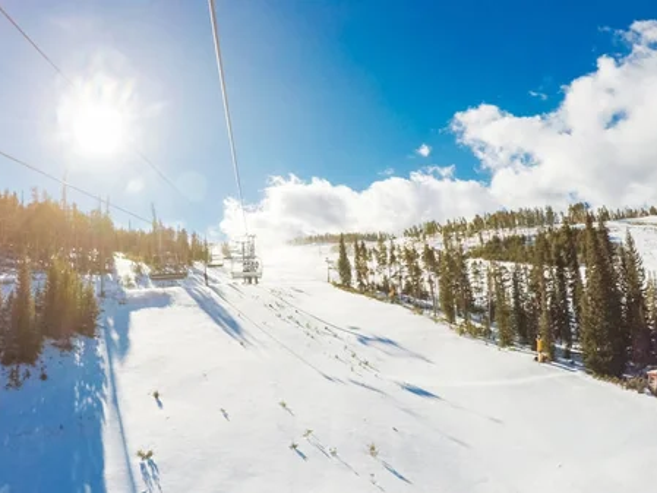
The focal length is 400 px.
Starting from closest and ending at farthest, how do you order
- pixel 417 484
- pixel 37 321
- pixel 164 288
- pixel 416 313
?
pixel 417 484 < pixel 37 321 < pixel 164 288 < pixel 416 313

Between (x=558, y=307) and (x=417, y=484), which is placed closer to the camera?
(x=417, y=484)

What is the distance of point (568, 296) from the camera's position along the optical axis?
6184 centimetres

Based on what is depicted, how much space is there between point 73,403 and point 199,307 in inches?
647

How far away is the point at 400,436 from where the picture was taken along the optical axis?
13688 millimetres

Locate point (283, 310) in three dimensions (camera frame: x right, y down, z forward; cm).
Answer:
(-397, 551, 3418)

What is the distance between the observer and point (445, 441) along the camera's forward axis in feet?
46.5

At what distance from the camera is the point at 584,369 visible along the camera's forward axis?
126 ft

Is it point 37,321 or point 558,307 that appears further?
point 558,307

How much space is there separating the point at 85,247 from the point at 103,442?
184 feet

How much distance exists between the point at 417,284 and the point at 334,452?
59.8 metres

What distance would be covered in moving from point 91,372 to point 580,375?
26.1 metres

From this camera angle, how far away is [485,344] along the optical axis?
1287 inches

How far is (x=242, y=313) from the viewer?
96.7 ft

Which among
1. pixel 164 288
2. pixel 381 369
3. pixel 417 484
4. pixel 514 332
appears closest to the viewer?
pixel 417 484

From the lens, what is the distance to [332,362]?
860 inches

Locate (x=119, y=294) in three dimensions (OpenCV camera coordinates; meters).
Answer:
(-16.73, 3.87, 30.58)

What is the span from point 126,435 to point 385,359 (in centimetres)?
1722

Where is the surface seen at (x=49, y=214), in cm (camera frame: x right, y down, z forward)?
(-4077, -467, 5482)

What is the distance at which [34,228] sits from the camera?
53.3 meters

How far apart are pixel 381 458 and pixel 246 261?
31499 mm

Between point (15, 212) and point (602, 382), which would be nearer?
point (602, 382)

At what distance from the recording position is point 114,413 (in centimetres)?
1205
